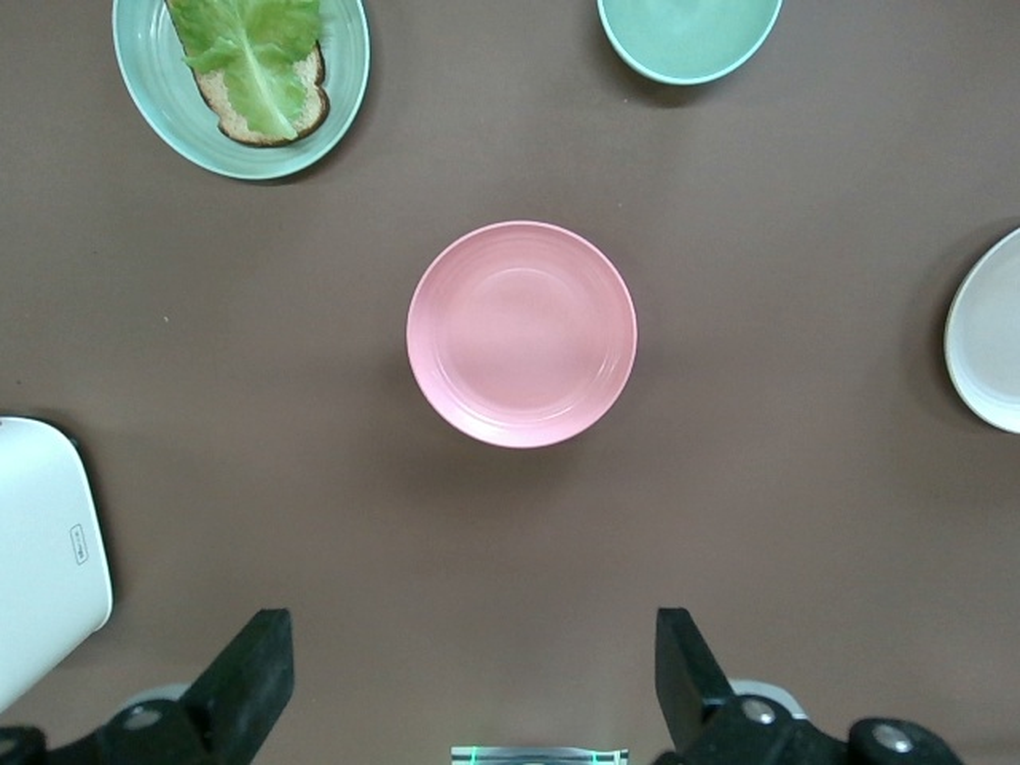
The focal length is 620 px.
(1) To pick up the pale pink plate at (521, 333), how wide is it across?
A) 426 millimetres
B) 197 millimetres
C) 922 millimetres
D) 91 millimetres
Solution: B
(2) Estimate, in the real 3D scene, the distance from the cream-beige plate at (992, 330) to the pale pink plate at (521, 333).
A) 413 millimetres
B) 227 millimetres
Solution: A
